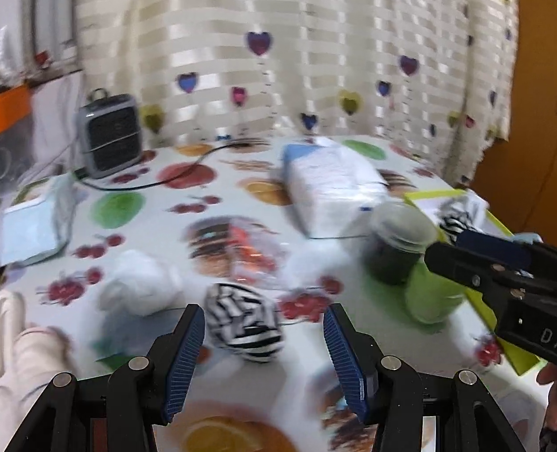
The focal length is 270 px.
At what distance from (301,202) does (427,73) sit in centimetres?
73.6

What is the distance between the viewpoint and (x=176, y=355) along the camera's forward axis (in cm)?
7.9

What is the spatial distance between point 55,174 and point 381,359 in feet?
2.19

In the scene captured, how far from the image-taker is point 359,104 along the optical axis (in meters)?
0.68

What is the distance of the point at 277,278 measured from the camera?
257mm

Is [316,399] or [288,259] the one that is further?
[288,259]

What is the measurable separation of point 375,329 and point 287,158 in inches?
9.23

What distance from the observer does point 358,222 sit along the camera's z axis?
0.30 metres

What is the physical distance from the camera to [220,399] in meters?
0.16

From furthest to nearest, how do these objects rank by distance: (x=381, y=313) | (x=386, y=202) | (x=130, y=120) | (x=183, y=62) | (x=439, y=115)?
(x=439, y=115), (x=183, y=62), (x=130, y=120), (x=386, y=202), (x=381, y=313)

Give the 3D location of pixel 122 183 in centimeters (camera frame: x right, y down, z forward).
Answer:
(-25.0, -7.1, 38.6)

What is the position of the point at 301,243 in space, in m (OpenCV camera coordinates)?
(0.026, 0.019, 0.299)

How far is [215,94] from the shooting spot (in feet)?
1.72

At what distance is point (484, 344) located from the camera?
0.20m

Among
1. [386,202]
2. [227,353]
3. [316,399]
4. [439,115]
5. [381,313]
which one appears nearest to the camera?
[316,399]

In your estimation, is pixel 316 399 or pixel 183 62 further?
pixel 183 62

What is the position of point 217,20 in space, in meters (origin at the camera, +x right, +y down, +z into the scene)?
(-0.118, -0.431, 0.440)

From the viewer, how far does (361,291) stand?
25.1 centimetres

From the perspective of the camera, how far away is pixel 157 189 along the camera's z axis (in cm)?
37.3

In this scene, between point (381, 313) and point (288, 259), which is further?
point (288, 259)

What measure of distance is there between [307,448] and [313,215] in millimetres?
215

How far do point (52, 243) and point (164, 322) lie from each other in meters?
0.16

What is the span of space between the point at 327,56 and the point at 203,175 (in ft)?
1.45
